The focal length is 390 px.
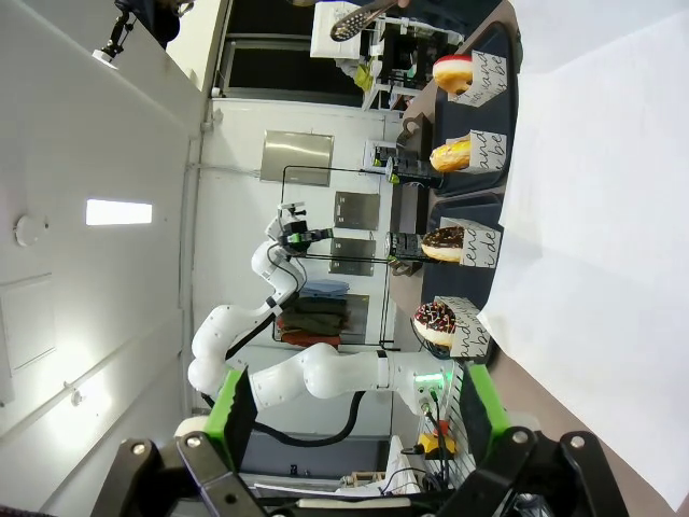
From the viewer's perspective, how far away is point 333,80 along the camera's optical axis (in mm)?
3453

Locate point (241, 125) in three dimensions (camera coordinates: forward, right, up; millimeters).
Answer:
(3547, -938, 1404)

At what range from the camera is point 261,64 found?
3.45 m

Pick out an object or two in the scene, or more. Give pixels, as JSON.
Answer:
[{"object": "white paper", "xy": [604, 236]}, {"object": "donuts", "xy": [436, 322]}]

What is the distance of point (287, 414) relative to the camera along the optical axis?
12.222 feet

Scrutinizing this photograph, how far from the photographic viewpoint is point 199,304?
3826 mm

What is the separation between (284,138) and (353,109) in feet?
2.31

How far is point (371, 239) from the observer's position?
364.3cm

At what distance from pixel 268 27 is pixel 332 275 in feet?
8.41

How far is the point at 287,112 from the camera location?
3.51m

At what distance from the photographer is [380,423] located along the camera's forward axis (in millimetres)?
3685

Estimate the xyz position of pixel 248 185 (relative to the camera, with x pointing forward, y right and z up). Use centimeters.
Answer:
(362.4, -86.5, 81.1)

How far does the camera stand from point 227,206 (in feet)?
12.02

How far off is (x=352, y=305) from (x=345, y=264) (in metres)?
0.39

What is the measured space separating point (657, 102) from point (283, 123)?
11.956 feet
